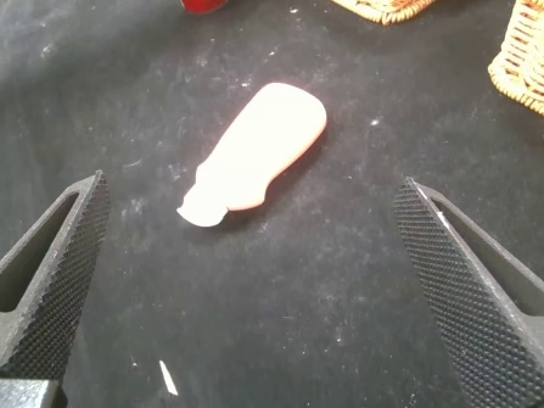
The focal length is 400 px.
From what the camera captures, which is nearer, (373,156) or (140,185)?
(373,156)

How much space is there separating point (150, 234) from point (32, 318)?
208 millimetres

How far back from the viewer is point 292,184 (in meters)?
0.27

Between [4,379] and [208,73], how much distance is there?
328 millimetres

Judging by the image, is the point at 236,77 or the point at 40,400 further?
the point at 236,77

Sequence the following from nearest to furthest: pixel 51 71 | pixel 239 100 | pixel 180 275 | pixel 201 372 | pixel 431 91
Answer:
1. pixel 201 372
2. pixel 180 275
3. pixel 431 91
4. pixel 239 100
5. pixel 51 71

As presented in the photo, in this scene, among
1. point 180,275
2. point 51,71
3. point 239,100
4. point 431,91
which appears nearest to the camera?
point 180,275

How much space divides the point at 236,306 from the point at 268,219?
6.0 centimetres

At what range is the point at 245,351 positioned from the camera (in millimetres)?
221

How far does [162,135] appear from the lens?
0.33 metres

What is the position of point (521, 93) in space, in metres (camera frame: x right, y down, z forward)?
(0.150, -0.067, 0.259)

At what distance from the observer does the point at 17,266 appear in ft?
0.28

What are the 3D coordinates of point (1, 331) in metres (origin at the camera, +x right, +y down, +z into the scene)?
(-0.052, 0.025, 0.070)

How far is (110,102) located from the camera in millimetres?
369

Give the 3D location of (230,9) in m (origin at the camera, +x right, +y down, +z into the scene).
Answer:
(-0.043, -0.196, 0.397)

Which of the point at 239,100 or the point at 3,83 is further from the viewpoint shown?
the point at 3,83

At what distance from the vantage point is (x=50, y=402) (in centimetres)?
6.1

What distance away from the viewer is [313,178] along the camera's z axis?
10.66 inches

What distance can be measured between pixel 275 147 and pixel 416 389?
15.7cm

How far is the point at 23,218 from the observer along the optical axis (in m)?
0.32

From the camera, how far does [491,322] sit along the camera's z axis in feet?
0.28

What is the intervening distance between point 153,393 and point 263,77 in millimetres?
251

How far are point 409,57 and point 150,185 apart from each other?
0.711 feet
